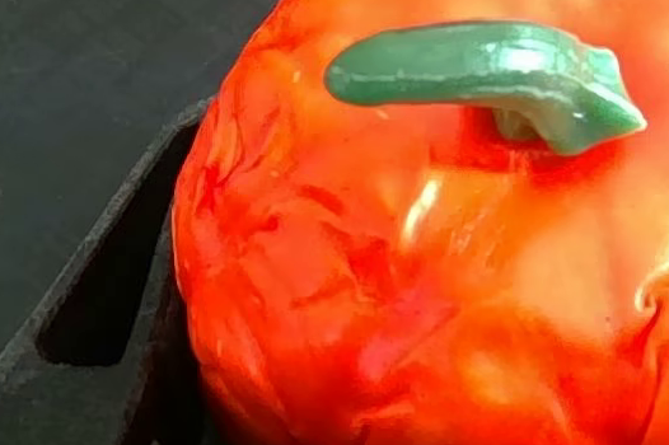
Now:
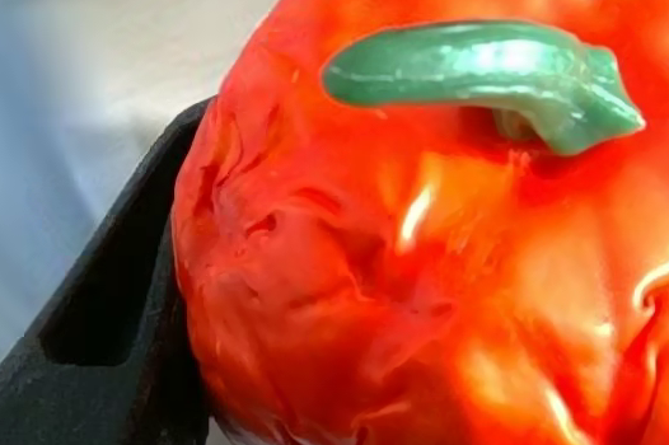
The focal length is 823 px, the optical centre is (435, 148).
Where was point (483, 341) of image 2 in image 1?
moved
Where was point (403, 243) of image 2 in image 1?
moved
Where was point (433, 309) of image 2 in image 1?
moved
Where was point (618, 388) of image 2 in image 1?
moved
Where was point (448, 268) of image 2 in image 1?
moved
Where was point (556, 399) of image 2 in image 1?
moved
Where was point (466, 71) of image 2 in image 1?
moved
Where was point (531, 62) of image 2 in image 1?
moved
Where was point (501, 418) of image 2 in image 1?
moved
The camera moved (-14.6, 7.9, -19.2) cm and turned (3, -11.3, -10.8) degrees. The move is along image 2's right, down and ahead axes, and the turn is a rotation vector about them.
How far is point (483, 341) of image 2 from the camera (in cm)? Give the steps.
Match in image 1: it moved, so can't triangulate
Depth by eye ~ 6.2 cm
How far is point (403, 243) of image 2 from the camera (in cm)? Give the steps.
Match in image 1: it moved, so can't triangulate
Depth by eye ~ 6.5 cm
